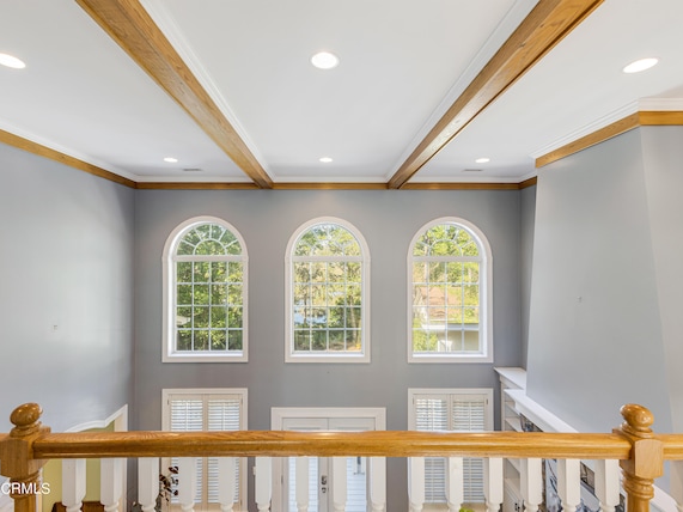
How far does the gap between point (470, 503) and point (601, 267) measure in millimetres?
3098

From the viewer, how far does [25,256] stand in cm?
256

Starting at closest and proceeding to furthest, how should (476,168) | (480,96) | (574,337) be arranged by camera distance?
1. (480,96)
2. (574,337)
3. (476,168)

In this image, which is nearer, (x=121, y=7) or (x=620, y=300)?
(x=121, y=7)

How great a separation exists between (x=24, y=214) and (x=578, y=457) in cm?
370

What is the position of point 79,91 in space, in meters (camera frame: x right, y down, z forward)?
(-1.60, -1.01, 1.94)

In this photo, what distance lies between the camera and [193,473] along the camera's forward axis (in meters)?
0.96

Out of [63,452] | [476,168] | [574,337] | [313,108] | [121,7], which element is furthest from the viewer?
[476,168]

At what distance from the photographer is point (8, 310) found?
7.91ft

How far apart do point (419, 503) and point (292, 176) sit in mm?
3647

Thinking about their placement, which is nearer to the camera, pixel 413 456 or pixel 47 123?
pixel 413 456

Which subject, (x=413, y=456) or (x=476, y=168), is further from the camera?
(x=476, y=168)

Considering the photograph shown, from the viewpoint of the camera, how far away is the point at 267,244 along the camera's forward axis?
4214 millimetres

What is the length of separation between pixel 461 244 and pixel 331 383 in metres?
2.46

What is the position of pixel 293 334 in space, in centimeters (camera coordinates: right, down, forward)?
(-64, 103, 432)

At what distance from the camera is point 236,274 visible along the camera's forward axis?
4.31 m

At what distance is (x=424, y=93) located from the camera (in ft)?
6.80

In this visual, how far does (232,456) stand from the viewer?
0.94 meters

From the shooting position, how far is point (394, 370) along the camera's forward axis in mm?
4211

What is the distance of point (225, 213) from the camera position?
165 inches

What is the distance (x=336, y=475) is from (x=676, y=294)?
2.45m

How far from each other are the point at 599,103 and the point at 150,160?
386cm

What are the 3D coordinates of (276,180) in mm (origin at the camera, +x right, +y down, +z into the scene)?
(-819, -955, 4120)
